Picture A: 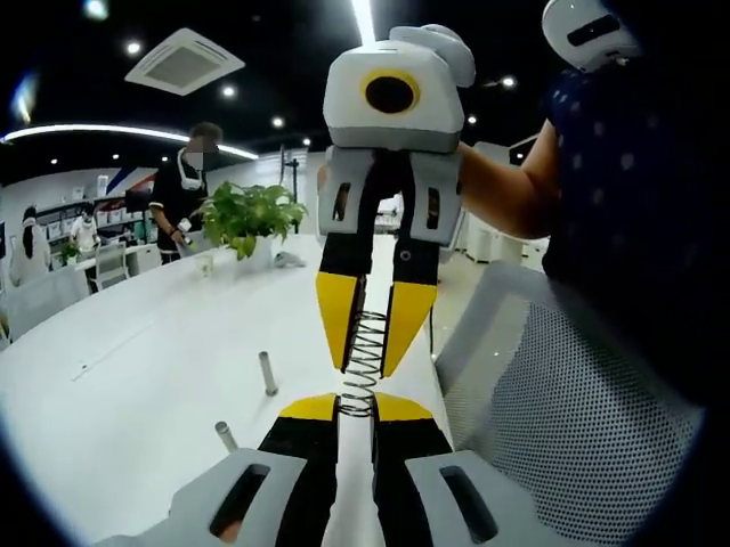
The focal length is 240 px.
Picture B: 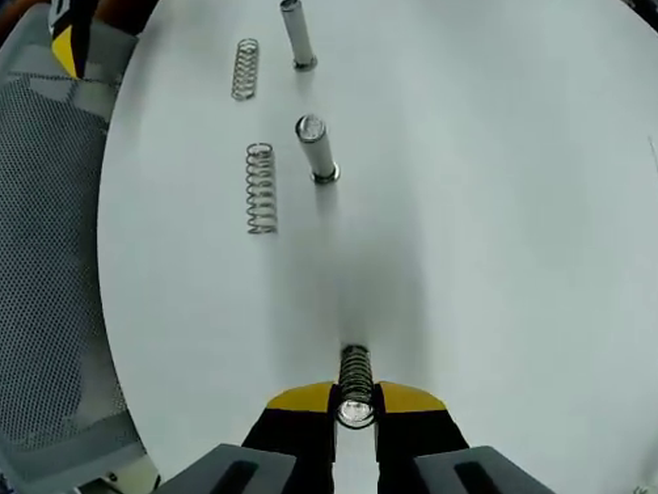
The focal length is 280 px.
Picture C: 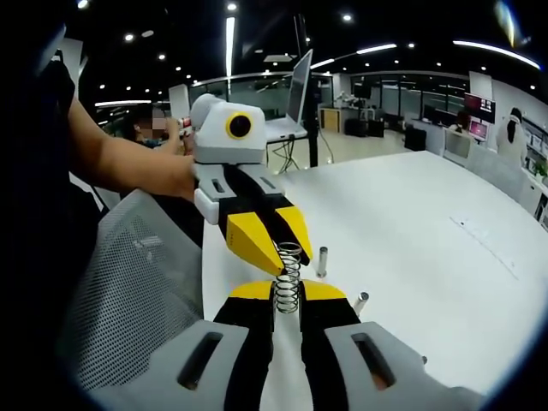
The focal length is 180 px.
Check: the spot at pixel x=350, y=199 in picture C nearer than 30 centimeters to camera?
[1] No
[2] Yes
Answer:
1
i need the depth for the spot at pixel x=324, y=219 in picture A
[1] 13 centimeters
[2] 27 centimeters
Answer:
1
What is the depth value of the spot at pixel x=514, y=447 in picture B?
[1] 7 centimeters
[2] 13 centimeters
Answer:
2
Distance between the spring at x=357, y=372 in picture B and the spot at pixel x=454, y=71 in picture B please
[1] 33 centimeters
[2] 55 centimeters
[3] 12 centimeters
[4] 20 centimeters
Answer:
4
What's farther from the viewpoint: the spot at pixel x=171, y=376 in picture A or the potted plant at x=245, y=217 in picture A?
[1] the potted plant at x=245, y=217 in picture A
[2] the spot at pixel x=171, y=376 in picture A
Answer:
1
